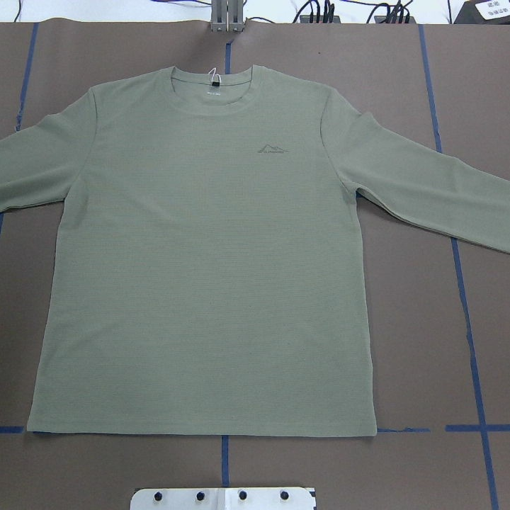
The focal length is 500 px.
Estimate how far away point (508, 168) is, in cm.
93.0
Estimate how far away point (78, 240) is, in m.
0.863
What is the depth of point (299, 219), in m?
0.886
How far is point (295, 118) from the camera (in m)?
0.956
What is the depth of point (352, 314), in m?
0.820
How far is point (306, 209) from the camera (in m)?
0.892
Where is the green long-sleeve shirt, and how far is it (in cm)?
(206, 274), 84.6 cm
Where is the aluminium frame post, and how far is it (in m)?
(227, 16), 0.986 m
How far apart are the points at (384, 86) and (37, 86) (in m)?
0.688
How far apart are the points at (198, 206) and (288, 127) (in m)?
0.238
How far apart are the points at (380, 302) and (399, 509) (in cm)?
31.2
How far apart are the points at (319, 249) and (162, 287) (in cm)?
27.7
